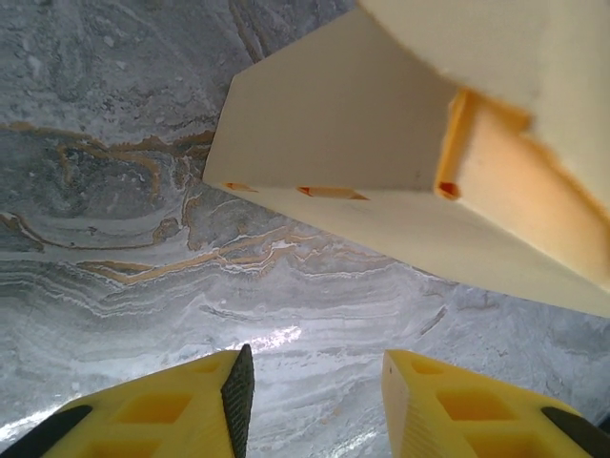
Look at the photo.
### Is the point at (185, 168) in excess of 3.9 in from the lens?
Yep.

### Give an estimate of the distance between the point at (55, 176) and the point at (55, 85).
Approximately 1 in.

### What distance separates the point at (42, 334) from the point at (185, 168)?
Approximately 3 in.

